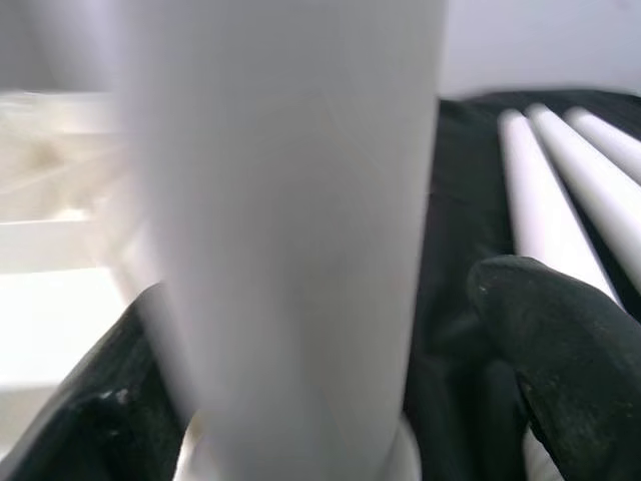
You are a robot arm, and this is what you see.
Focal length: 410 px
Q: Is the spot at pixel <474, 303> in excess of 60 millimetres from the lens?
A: Yes
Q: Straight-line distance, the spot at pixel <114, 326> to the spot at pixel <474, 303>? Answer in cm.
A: 7.6
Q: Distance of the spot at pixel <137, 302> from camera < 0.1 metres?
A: Yes
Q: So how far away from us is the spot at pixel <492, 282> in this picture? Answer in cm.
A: 8.5
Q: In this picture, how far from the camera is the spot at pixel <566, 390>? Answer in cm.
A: 6.4
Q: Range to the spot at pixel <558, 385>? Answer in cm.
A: 6.5
